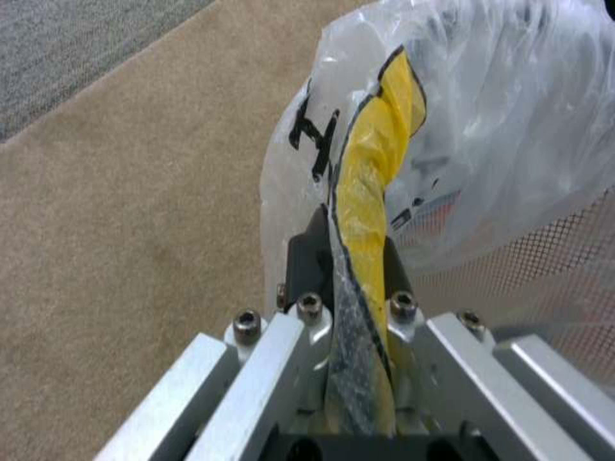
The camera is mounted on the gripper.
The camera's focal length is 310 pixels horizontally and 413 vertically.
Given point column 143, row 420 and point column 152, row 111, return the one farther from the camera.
point column 152, row 111
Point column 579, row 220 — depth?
184 millimeters
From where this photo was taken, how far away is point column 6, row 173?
365 millimeters
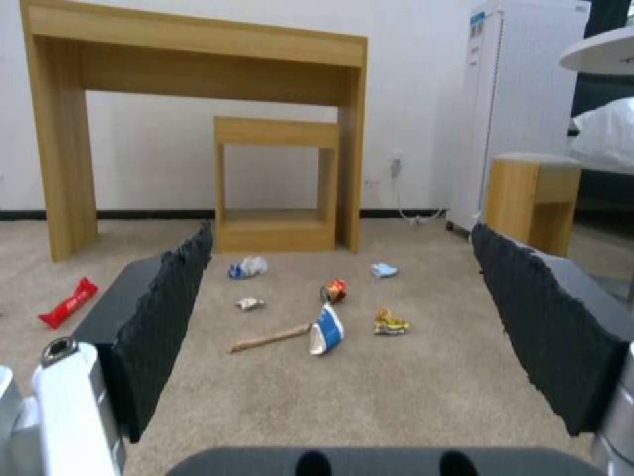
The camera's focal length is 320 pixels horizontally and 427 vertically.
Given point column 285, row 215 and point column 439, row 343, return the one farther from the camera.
point column 285, row 215
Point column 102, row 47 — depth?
1489 millimeters
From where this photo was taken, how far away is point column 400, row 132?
2241 millimeters
